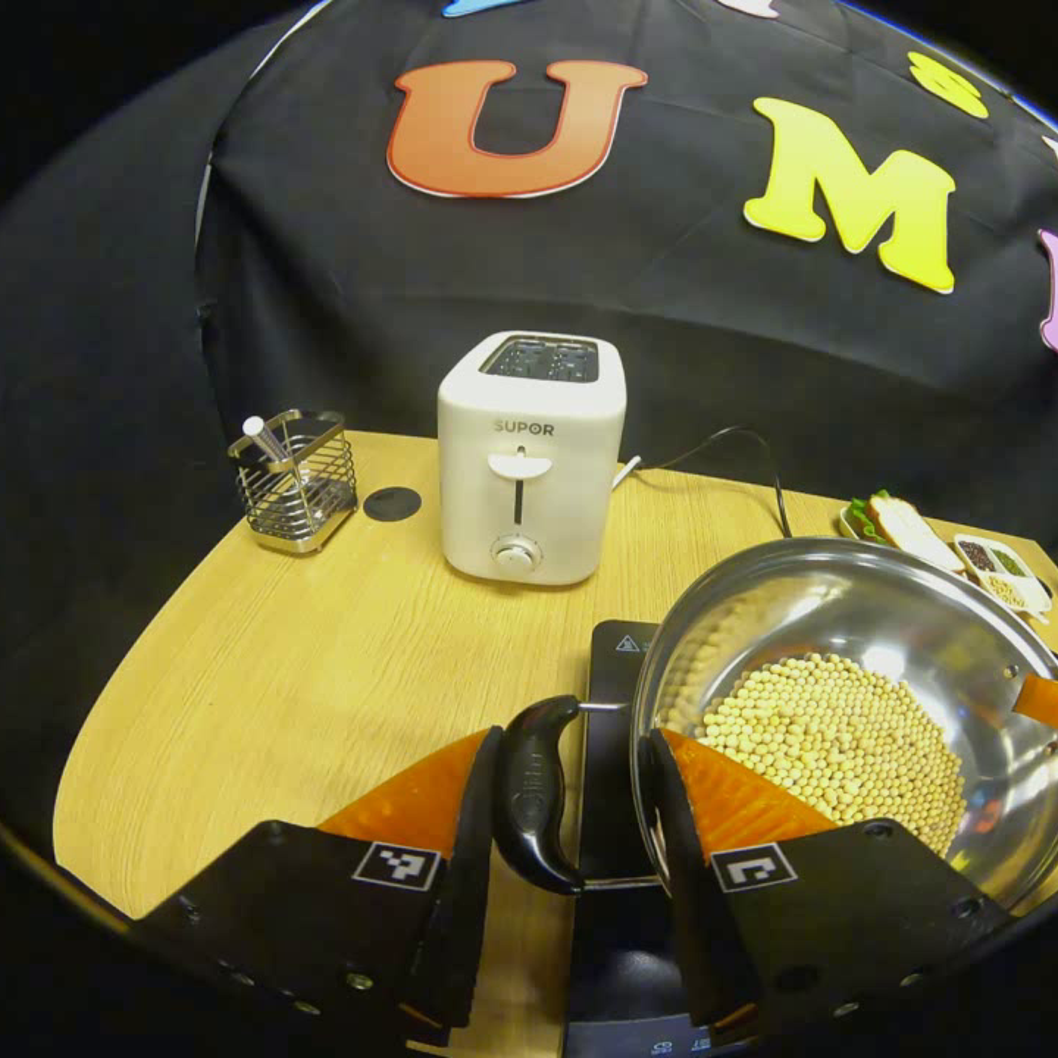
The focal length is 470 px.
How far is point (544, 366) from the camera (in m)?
0.305
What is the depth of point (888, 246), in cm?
40.1
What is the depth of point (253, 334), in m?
0.464
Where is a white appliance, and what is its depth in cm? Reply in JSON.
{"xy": [531, 394], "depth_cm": 25.6}
